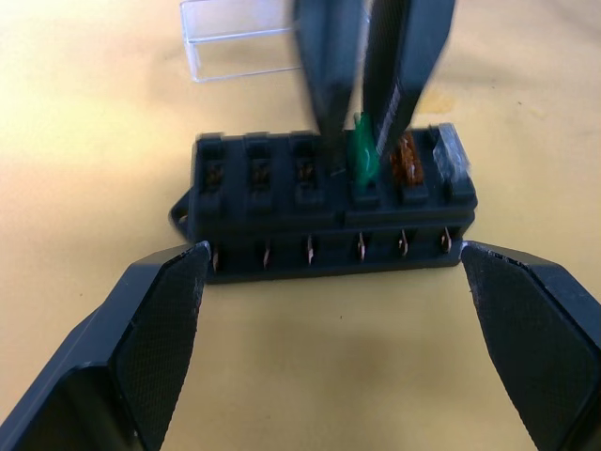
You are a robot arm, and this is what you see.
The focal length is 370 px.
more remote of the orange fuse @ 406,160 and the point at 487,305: orange fuse @ 406,160
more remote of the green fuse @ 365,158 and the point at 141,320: green fuse @ 365,158
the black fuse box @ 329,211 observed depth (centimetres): 12
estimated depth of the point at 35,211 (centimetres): 15
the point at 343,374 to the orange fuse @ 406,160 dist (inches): 3
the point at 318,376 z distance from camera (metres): 0.12
